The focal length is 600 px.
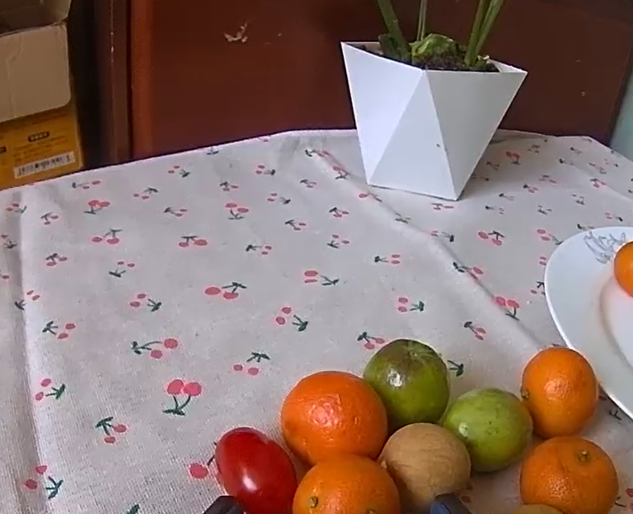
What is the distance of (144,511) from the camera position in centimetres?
15.4

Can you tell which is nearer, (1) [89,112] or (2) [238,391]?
(2) [238,391]

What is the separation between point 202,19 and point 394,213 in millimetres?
159

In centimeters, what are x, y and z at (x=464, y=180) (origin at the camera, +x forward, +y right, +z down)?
(35.5, 8.8, -4.8)

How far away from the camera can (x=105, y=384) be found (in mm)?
196

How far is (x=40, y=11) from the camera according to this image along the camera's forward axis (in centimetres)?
60.1

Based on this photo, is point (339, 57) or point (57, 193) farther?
point (339, 57)

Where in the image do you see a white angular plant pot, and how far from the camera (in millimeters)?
[424,132], 328 millimeters

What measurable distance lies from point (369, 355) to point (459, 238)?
10.8 centimetres

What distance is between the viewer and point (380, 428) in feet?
0.535

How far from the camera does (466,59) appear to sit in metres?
0.339

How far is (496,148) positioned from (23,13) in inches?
20.85

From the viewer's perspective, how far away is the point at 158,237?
28.5cm

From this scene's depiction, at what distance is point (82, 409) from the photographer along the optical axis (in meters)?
0.185

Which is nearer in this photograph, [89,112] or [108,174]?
[108,174]

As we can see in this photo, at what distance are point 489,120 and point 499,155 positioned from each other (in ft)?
0.344

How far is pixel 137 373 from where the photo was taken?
20.3 centimetres

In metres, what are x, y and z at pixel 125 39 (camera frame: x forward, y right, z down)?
(0.324, -0.110, -0.130)
